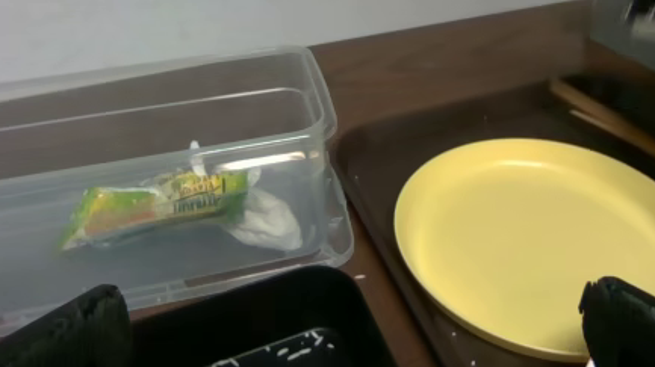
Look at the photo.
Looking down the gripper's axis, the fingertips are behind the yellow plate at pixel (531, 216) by 0.208 m.
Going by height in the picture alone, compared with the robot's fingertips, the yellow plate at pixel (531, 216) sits higher.
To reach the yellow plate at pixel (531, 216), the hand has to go right.
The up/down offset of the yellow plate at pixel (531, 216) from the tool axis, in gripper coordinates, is 0.128 m down.
